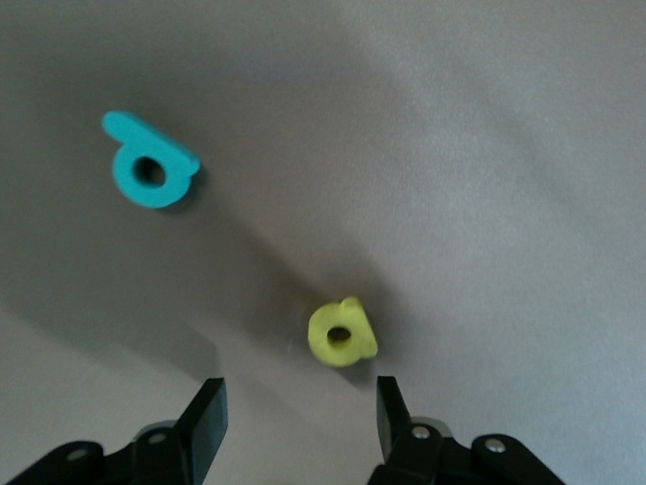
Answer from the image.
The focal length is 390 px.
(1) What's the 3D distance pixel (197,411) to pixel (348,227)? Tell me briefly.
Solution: Pixel (197,411) and pixel (348,227) are 8.2 cm apart.
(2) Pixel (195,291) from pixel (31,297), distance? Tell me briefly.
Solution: Straight-line distance, pixel (195,291) to pixel (31,297): 6.8 cm.
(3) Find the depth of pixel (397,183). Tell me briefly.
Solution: The z-distance from the camera to pixel (397,183) is 14.0 cm.
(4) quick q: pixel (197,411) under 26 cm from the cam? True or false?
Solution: True
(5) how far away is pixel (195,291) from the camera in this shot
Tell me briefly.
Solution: Measured from the camera, pixel (195,291) is 15.6 cm away.
